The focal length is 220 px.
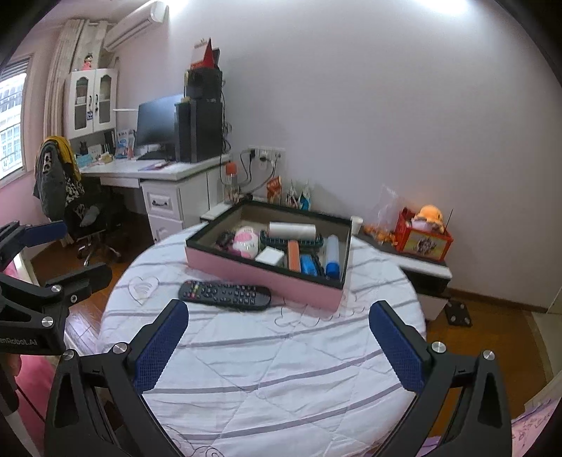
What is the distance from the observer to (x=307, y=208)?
1.188 m

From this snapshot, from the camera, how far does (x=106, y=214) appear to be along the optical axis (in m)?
1.240

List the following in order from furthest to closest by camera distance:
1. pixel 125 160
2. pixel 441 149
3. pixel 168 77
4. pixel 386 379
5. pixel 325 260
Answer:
1. pixel 125 160
2. pixel 168 77
3. pixel 441 149
4. pixel 325 260
5. pixel 386 379

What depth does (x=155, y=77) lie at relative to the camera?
1.189 metres

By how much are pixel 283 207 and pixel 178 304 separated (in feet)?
1.442

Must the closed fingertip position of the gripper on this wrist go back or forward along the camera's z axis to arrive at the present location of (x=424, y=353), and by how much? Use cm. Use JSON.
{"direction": "back", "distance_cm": 7.0}

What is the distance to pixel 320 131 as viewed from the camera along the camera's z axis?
109.9 cm

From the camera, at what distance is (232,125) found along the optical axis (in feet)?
4.100

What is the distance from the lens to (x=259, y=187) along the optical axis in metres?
1.383

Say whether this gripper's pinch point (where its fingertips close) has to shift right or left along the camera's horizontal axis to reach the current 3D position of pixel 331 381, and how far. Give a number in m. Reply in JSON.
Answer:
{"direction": "right", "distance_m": 0.064}

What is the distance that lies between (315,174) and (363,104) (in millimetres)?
513

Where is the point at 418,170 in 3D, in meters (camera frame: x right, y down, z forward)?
(0.796, -0.395, 0.984)

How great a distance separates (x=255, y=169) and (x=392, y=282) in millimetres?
1160

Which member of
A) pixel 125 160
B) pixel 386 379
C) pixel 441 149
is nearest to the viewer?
pixel 386 379

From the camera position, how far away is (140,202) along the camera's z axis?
191.9cm

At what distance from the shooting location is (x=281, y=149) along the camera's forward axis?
1234 mm

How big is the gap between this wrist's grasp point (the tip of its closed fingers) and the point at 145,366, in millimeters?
86

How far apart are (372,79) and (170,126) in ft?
4.271

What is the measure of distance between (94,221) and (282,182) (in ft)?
4.546

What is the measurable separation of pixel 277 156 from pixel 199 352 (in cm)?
122.0

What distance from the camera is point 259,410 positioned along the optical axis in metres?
0.178

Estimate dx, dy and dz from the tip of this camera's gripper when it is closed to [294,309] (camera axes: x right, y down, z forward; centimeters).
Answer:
(2.5, 6.7, 18.8)

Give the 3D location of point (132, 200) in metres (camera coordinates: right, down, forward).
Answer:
(-1.570, -0.433, 1.957)

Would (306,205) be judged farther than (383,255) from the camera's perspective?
Yes

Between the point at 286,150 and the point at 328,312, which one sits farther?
the point at 286,150

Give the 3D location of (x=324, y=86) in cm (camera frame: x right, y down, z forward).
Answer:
(26.1, -85.5, 96.3)

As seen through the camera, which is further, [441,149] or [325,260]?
[441,149]
